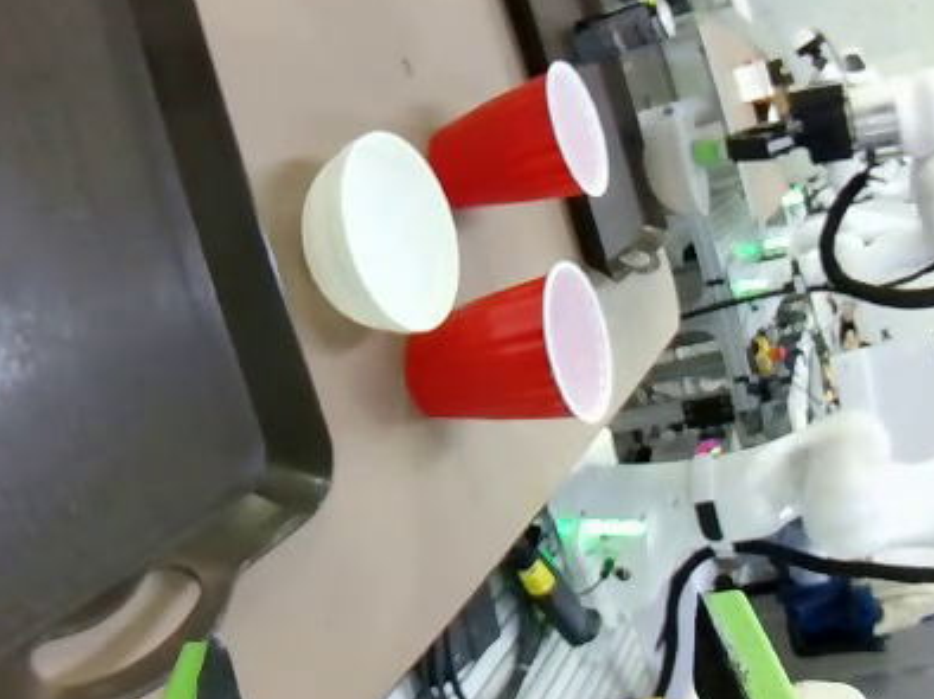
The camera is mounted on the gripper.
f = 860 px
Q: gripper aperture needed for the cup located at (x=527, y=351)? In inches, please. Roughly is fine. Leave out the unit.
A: 3
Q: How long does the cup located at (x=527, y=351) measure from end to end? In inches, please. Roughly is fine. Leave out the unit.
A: 5
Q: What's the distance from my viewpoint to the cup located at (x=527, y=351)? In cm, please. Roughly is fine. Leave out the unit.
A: 48
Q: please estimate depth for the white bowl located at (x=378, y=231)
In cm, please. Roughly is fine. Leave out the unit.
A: 47
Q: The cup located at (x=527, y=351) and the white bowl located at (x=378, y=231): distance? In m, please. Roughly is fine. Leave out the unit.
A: 0.11
